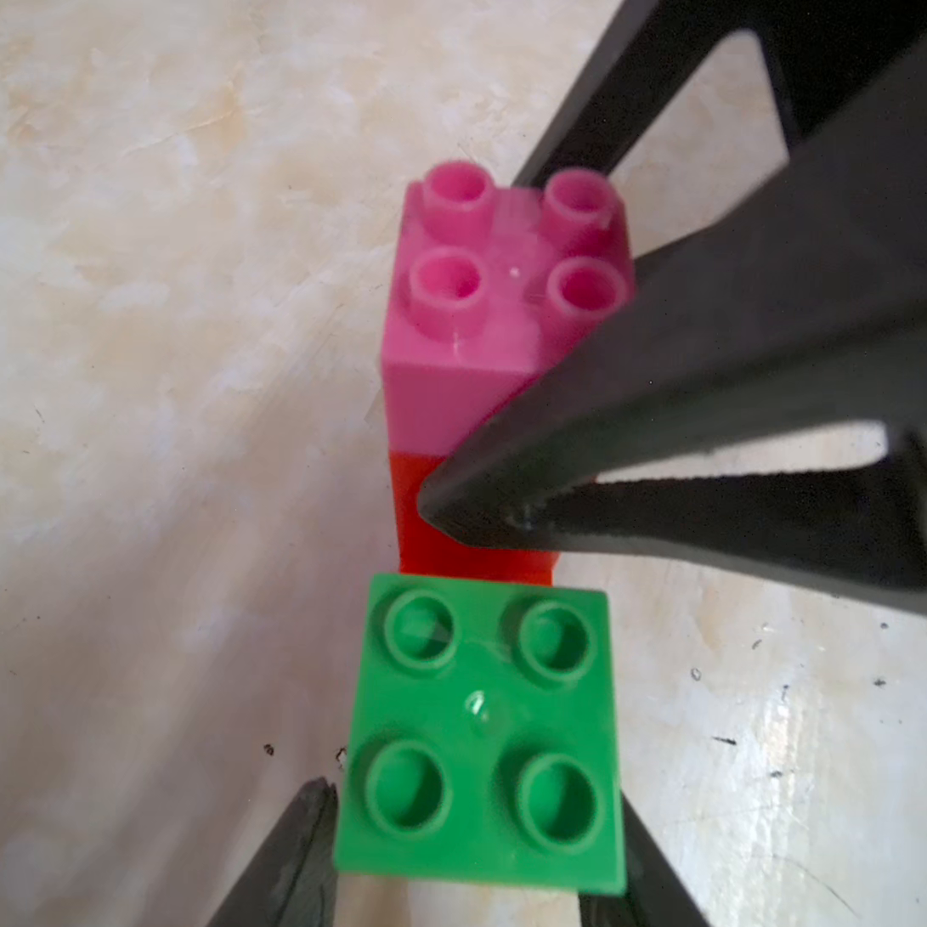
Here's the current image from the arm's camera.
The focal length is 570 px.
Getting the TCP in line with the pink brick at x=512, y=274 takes 1 cm right and 8 cm up.
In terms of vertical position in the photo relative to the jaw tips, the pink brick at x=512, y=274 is further up.
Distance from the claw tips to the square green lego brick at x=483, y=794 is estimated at 4 cm.
